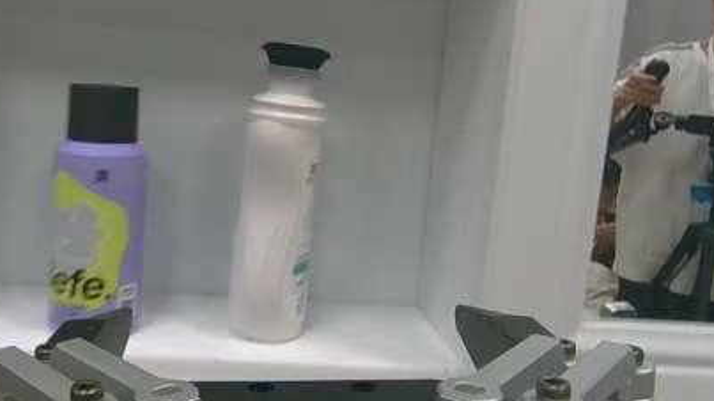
- From where this photo was taken, how far away is the white bottle at 279,197?
- Its depth is about 33.9 cm.
- How wide do my fingers need to spread to hold the white bottle at 279,197?
- I'd estimate 3.8 cm.
- Say the depth of the purple bottle at 100,204.
- Estimated at 32.7 cm.
- What would the white bottle at 279,197 measure tip to tip?
- close to 14.6 cm
- Between the purple bottle at 100,204 and the white bottle at 279,197, how far is it?
- 8.5 cm
